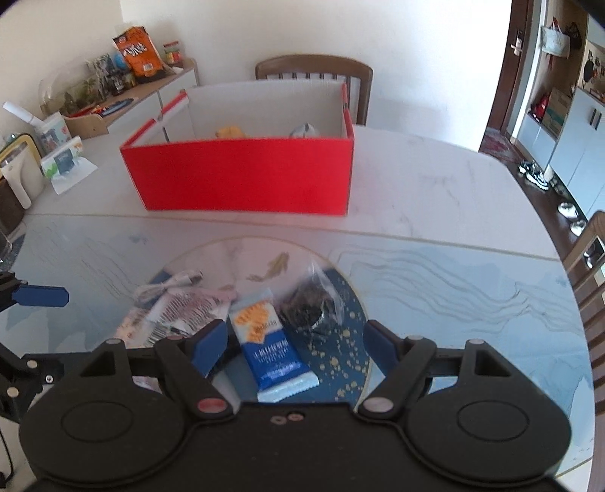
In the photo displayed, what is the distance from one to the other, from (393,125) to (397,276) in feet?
3.410

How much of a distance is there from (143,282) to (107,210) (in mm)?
191

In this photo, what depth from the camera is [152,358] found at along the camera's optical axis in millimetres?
78

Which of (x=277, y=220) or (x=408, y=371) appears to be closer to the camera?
(x=408, y=371)

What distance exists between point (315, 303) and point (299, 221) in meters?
0.132

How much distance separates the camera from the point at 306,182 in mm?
302

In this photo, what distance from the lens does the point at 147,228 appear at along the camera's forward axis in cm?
34.1

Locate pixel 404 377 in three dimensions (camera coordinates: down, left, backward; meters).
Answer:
(0.032, -0.029, -0.067)

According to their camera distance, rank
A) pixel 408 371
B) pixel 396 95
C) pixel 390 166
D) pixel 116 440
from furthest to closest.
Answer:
pixel 396 95 > pixel 390 166 > pixel 408 371 > pixel 116 440

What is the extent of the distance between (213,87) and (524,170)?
2501 millimetres

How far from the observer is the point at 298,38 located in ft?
2.768

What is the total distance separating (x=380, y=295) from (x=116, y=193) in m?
0.441

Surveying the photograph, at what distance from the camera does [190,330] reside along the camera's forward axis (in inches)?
8.03

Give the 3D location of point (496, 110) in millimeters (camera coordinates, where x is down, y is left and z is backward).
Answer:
(-1546, -2078, -2075)

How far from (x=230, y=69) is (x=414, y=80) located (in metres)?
0.766

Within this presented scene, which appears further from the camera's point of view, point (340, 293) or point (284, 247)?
point (284, 247)

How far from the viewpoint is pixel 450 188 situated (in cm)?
37.7

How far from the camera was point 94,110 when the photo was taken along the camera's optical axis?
2.152 feet

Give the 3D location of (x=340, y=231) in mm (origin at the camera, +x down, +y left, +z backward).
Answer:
(-31, -50, -324)

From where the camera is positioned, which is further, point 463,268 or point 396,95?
point 396,95

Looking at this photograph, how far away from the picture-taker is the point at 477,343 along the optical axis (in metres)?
0.079

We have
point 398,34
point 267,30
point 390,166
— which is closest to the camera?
point 390,166

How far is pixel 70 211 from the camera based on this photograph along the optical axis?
385 mm
